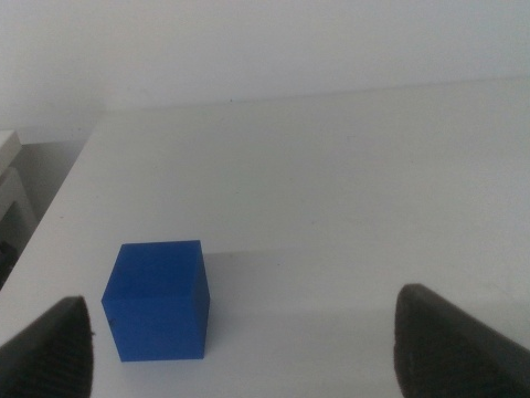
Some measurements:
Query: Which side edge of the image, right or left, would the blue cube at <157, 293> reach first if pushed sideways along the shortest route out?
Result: left
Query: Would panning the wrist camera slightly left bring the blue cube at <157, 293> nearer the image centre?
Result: yes
